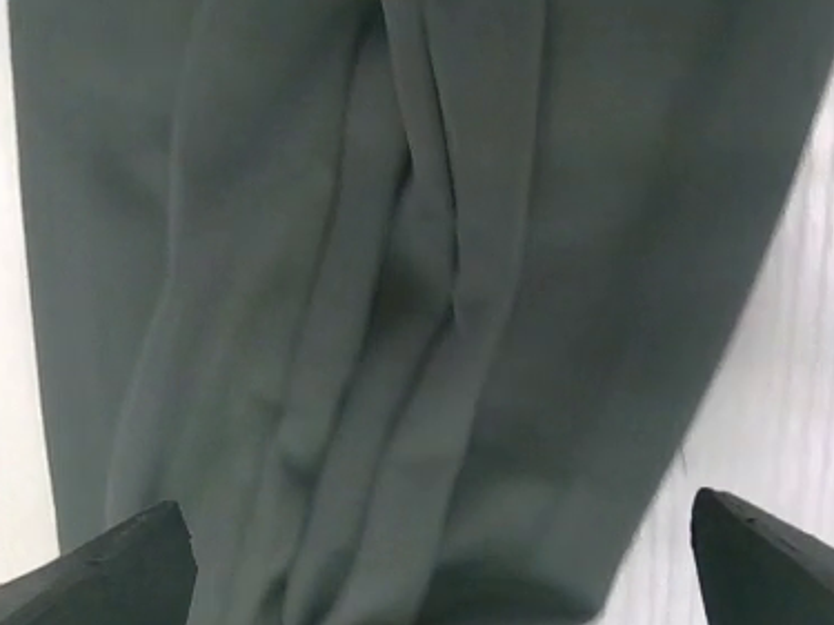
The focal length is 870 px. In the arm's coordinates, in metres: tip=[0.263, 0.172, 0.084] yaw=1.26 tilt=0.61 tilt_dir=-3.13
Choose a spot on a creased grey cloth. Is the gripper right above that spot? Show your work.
Creased grey cloth: at (410, 154)
Going straight down, the gripper lands at: (505, 388)
Gap right in the image ~ -0.023 m
Gap up in the image ~ 0.056 m
Image right, in the arm's axes = (cos(yaw), sin(yaw)) = (cos(1.26), sin(1.26)) = (0.306, 0.952)
Image up, in the arm's axes = (-sin(yaw), cos(yaw)) = (-0.952, 0.306)
Move = gap right * image right + gap up * image up = -0.023 * (0.306, 0.952) + 0.056 * (-0.952, 0.306) = (-0.060, -0.005) m
Goal = tip + move = (0.263, 0.172) + (-0.060, -0.005) = (0.203, 0.167) m
Length of the move = sqrt((-0.060)**2 + (-0.005)**2) = 0.060 m
Lined up (within 0.02 m)? 0.060 >= 0.02, so no
